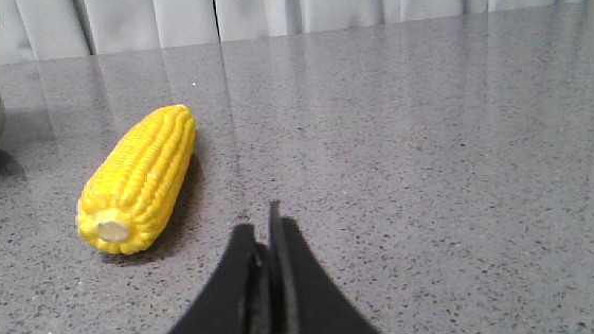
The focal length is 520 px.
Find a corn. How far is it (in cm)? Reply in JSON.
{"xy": [128, 197], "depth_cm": 27.8}
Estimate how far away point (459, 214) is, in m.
0.297
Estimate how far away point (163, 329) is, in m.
0.242
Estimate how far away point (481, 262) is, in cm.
25.7
